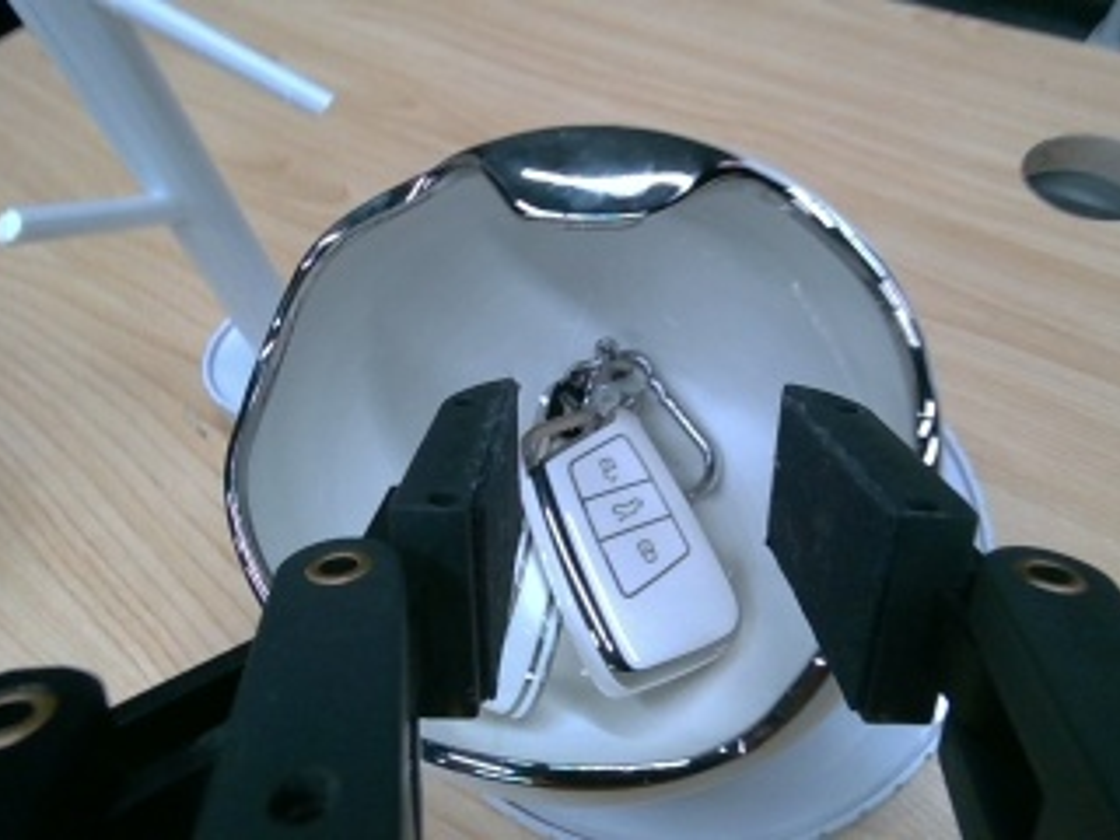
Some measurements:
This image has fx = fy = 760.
How far should the jaws open to grab the white key fob at (645, 603)? (in centimetres) No need to be exact. Spell it out.
four centimetres
What's the depth to the white stand? (in centimetres) No need to be exact. Spell it out.
twenty centimetres
Roughly how far is the white key fob at (645, 603) from the white stand at (204, 222) in the actual scene? (in centimetres) No need to be exact. Spell it out.
fifteen centimetres
Please tell me how long the white key fob at (645, 603) is. (in centimetres) No need to be exact. Spell it out.
six centimetres
